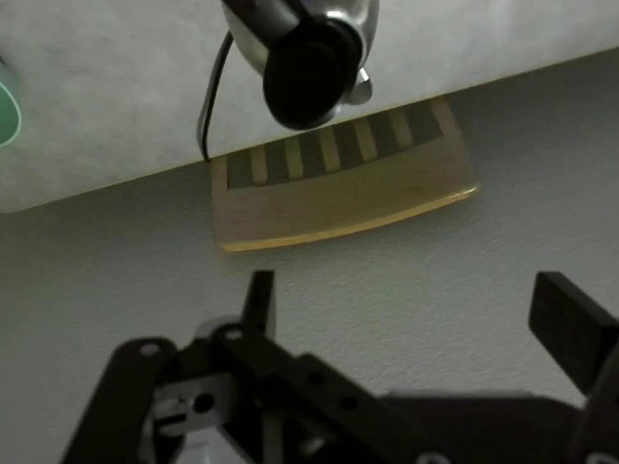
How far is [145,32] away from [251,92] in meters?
0.157

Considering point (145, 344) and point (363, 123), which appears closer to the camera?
point (145, 344)

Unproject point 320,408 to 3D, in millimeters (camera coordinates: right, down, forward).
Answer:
(2, 31, 82)

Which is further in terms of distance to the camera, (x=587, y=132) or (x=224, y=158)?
(x=224, y=158)

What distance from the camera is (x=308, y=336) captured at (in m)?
0.666

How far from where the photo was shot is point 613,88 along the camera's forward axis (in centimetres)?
70.4

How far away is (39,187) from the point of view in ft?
2.591

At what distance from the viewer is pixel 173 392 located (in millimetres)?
108

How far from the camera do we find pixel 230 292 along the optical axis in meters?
0.729

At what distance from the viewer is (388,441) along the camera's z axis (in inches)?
2.84

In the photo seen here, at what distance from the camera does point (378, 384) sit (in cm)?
61.2

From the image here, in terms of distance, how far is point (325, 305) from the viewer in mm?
679

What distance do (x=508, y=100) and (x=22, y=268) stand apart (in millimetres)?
877

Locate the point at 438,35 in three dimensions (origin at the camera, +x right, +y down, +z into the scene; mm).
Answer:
(174, -264, 634)

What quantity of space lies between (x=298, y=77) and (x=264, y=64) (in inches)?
2.34

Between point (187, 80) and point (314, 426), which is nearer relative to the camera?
point (314, 426)

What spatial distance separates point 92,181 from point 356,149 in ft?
1.435
